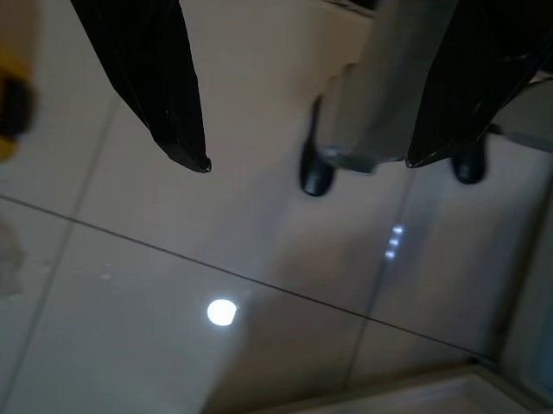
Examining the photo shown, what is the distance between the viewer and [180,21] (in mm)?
79

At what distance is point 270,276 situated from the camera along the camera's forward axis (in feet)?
2.026

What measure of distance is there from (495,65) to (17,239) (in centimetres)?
75.2

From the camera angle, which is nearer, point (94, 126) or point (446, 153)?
point (446, 153)

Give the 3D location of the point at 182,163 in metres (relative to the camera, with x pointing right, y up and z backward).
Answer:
(-0.027, 0.012, -0.101)

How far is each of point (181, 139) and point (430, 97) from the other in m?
0.068

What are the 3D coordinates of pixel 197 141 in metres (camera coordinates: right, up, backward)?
(-0.023, 0.018, -0.100)

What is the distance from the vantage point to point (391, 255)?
2.040ft

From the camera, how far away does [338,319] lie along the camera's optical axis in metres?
0.619

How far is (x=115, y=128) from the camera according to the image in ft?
2.099

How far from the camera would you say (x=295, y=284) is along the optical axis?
617 mm

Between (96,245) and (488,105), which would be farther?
(96,245)

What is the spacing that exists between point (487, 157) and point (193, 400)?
67.2 cm

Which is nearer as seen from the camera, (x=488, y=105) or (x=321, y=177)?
(x=488, y=105)

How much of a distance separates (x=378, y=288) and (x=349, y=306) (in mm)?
60

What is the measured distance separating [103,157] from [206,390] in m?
0.456

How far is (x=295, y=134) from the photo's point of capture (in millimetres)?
622

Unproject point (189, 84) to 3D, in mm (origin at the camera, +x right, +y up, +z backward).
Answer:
(-22, 30, -89)

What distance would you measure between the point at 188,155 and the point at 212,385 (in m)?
0.614

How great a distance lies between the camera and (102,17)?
6.3 cm

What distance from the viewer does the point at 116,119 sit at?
63.9 cm
